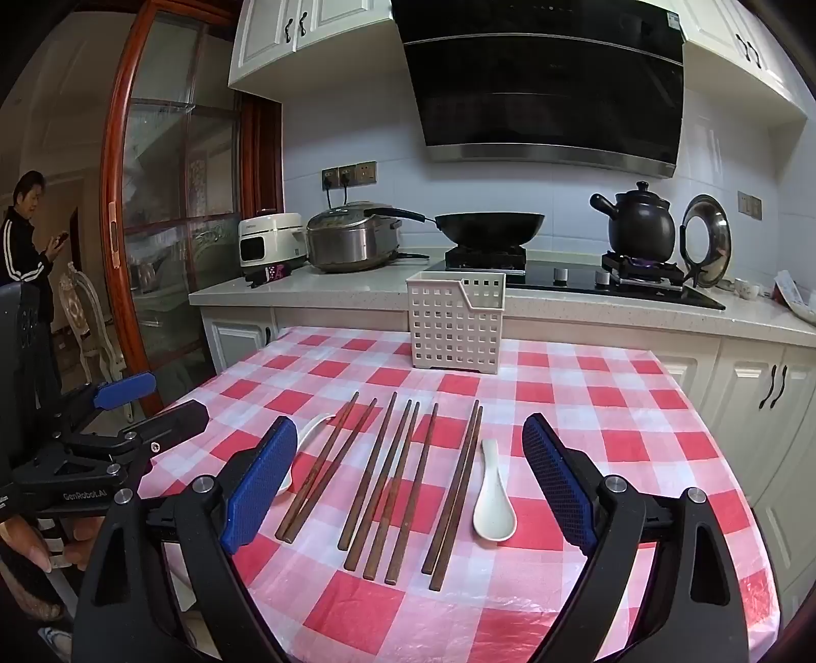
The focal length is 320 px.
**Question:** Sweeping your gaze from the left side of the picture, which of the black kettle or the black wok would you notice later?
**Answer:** the black kettle

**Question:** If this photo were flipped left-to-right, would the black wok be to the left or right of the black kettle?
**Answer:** right

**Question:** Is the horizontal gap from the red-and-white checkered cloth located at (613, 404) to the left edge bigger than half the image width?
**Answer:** yes

